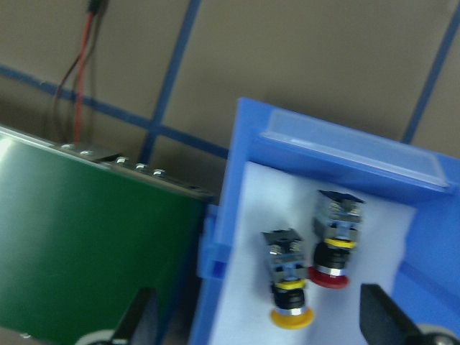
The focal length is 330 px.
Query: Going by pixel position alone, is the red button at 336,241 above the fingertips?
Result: yes
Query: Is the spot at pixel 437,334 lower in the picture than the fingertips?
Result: yes
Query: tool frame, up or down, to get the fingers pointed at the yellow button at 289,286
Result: down
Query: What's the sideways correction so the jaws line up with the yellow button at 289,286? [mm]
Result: 34 to the right
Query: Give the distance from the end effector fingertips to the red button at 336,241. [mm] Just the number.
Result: 143
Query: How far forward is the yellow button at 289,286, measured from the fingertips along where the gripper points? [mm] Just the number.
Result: 107
